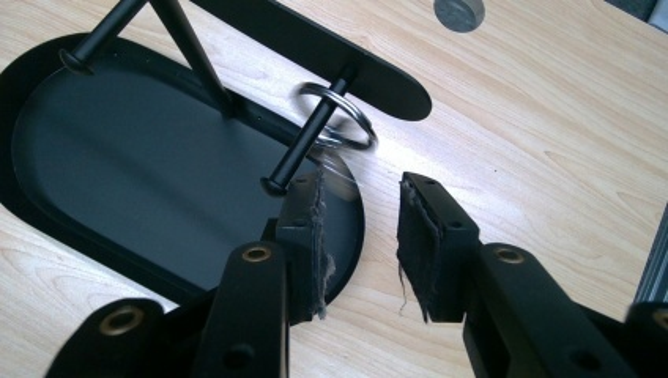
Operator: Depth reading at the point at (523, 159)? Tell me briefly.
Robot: Depth: 30.6 cm.
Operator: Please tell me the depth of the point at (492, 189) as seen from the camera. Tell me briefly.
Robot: Depth: 30.0 cm.
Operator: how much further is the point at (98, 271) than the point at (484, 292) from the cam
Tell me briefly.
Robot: About 19.8 cm further away.
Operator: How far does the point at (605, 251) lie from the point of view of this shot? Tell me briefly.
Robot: Depth: 30.2 cm.
